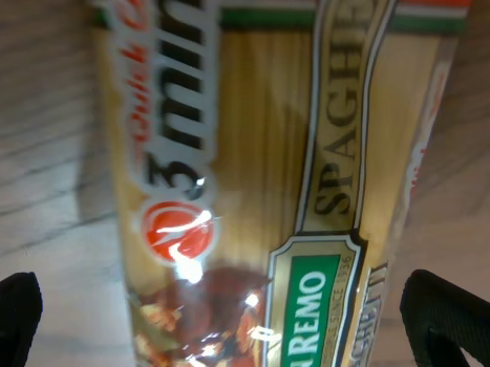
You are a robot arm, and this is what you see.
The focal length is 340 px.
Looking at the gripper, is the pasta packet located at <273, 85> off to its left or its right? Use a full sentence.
With the gripper as reference, the pasta packet located at <273, 85> sits to the right.
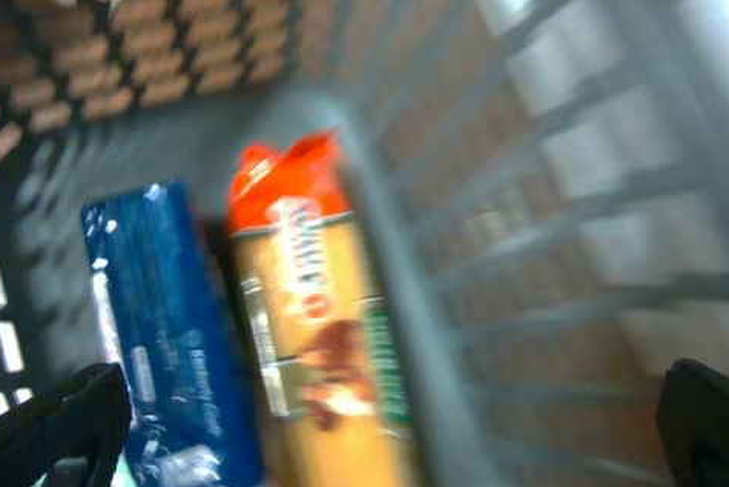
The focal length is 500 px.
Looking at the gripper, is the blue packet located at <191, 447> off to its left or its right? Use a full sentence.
With the gripper as reference, the blue packet located at <191, 447> sits to the left.
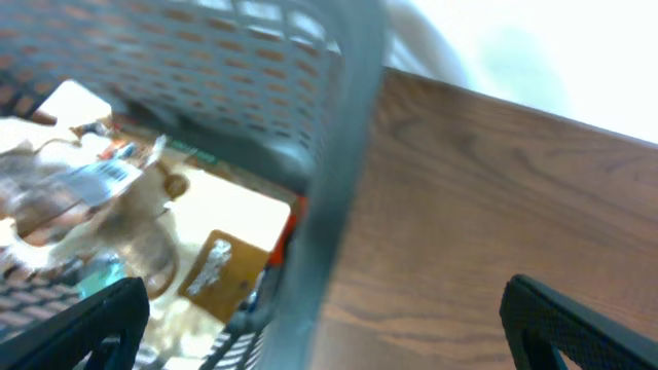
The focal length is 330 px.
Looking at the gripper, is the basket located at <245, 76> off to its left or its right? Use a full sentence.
With the gripper as reference, the basket located at <245, 76> sits to the left.
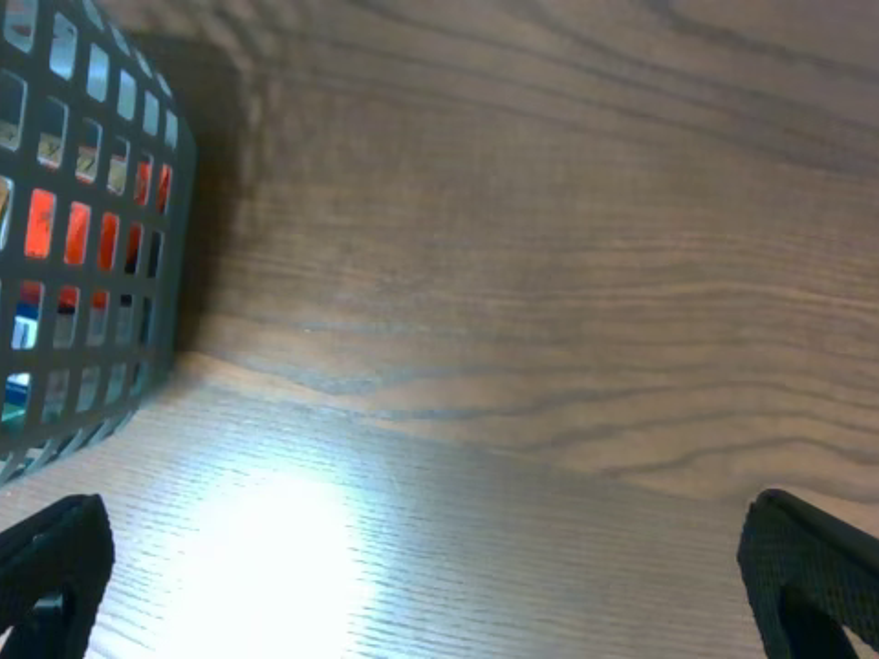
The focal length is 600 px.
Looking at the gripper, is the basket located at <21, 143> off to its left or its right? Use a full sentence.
With the gripper as reference, the basket located at <21, 143> sits to the left.
